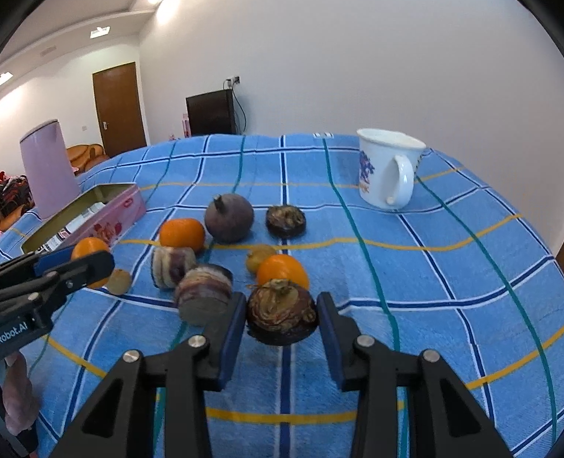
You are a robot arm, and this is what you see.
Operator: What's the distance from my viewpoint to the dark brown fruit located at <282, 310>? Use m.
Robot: 0.110 m.
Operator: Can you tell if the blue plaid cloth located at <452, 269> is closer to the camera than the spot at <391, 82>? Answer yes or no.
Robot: Yes.
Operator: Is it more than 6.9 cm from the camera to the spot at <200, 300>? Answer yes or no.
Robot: Yes.
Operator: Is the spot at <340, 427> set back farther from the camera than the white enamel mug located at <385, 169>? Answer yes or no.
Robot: No.
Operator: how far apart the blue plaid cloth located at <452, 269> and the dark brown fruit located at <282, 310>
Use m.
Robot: 0.190 m.
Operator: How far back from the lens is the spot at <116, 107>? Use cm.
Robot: 290.5 cm.
